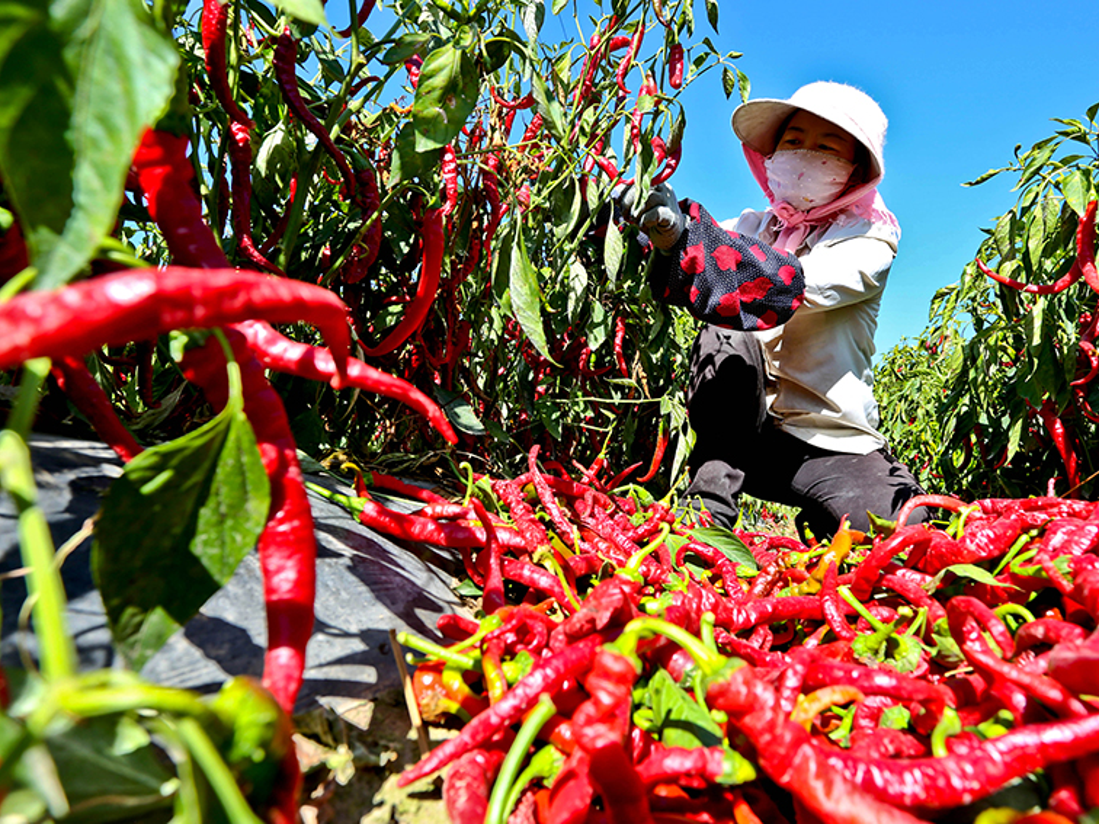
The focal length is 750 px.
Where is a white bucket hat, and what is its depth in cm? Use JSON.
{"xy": [822, 105], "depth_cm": 147.0}
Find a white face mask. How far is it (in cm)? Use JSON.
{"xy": [807, 178], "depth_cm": 154.1}
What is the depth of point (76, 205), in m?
0.423
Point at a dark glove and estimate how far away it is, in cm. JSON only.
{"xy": [653, 214], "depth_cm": 118.7}
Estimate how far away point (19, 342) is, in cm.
40.1
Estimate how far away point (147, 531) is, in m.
0.481
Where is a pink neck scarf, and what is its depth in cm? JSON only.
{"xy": [820, 214], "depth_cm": 158.5}
